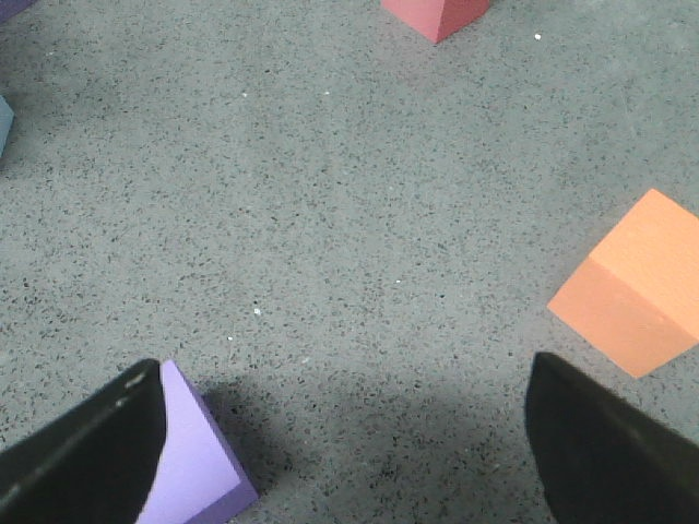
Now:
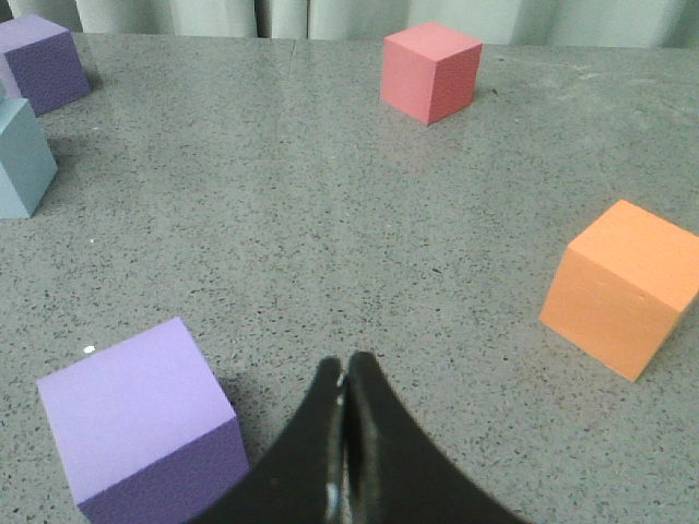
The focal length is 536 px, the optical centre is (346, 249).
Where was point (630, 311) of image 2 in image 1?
[646, 326]
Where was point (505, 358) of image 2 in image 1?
[509, 353]
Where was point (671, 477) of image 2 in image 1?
hidden
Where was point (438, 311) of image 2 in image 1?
[442, 298]
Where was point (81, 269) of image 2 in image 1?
[58, 250]
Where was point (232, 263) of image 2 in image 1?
[222, 241]
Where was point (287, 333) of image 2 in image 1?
[286, 327]
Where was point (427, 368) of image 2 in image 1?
[430, 366]
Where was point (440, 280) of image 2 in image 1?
[446, 258]
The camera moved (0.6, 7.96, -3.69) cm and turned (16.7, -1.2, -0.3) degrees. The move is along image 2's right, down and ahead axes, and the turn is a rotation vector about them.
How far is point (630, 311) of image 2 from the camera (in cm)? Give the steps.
Match in image 1: (646, 326)
Lens distortion: small
With the camera's turn undone = (646, 326) rotated by (-16.7, 1.2, 0.3) degrees = (689, 502)
Shift in y = 502 - 311 = 191 px
Pixels from centre = 502 - 249 = 253 px
Depth = (focal length * move down - pixels from centre * move ahead) / shift = (536 * 7.96 - 253 * (-3.69)) / 191 = (4266.56 - (-933.57)) / 191 = 5200.13 / 191 = 27.2 cm
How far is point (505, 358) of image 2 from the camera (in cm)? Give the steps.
Match in image 1: (509, 353)
Lens distortion: small
With the camera's turn undone = (509, 353) rotated by (-16.7, 1.2, 0.3) degrees = (539, 533)
Shift in y = 533 - 358 = 175 px
Pixels from centre = 533 - 249 = 284 px
Depth = (focal length * move down - pixels from centre * move ahead) / shift = (536 * 7.96 - 284 * (-3.69)) / 175 = (4266.56 - (-1047.96)) / 175 = 5314.52 / 175 = 30.4 cm
